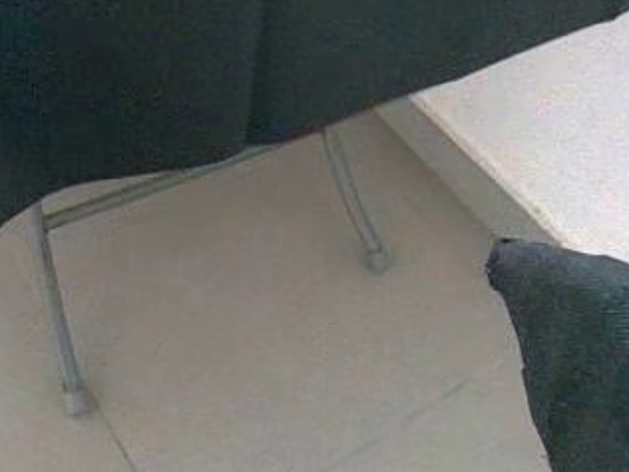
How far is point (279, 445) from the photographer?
2.982ft

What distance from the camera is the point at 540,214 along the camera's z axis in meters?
1.070

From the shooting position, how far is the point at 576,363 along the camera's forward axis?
0.089 meters

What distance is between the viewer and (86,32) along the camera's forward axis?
263 mm

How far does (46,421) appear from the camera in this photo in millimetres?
836

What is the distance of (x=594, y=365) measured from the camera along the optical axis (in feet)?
0.279

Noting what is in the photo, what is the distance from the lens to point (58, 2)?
249 millimetres

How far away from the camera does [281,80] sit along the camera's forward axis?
0.338 metres
